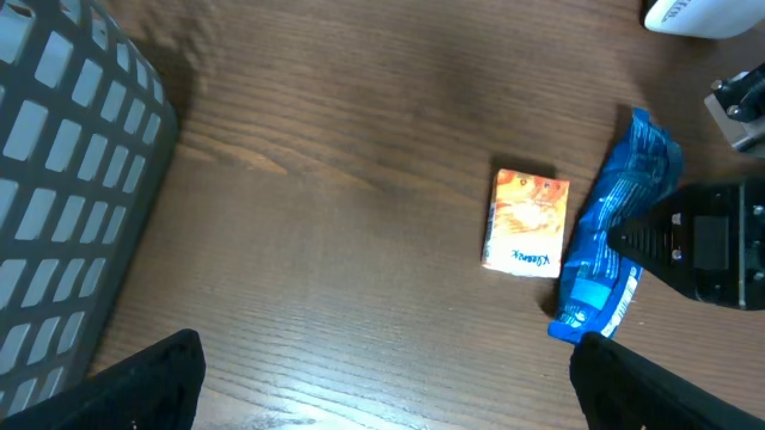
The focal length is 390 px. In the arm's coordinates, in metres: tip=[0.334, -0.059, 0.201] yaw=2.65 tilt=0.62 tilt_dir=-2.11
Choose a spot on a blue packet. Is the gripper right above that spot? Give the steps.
Blue packet: at (641, 171)
Where the gripper would land: (375, 304)
Error right in the image ≈ 0.201 m
Error up in the image ≈ 0.102 m
Image right, in the arm's axes = (cos(yaw), sin(yaw)) = (cos(2.65), sin(2.65)) = (-0.882, 0.472)
Image up, in the arm's axes = (-sin(yaw), cos(yaw)) = (-0.472, -0.882)
Move = error right × image right + error up × image up = 0.201 × (-0.882, 0.472) + 0.102 × (-0.472, -0.882) = (-0.225, 0.005) m
New position = tip + move = (0.334, -0.059) + (-0.225, 0.005) = (0.109, -0.054) m
Length of the move = √((-0.225)² + 0.005²) = 0.225 m
Lined up (within 0.02 m)? 0.225 ≥ 0.02, so no
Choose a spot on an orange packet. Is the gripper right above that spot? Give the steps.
Orange packet: at (527, 213)
Where the gripper would land: (375, 304)
Error right in the image ≈ 0.111 m
Error up in the image ≈ 0.068 m
Image right, in the arm's axes = (cos(yaw), sin(yaw)) = (cos(2.65), sin(2.65)) = (-0.882, 0.472)
Image up, in the arm's axes = (-sin(yaw), cos(yaw)) = (-0.472, -0.882)
Move = error right × image right + error up × image up = 0.111 × (-0.882, 0.472) + 0.068 × (-0.472, -0.882) = (-0.130, -0.008) m
New position = tip + move = (0.334, -0.059) + (-0.130, -0.008) = (0.204, -0.067) m
Length of the move = √((-0.130)² + (-0.008)²) = 0.130 m
Lined up (within 0.02 m)? 0.130 ≥ 0.02, so no
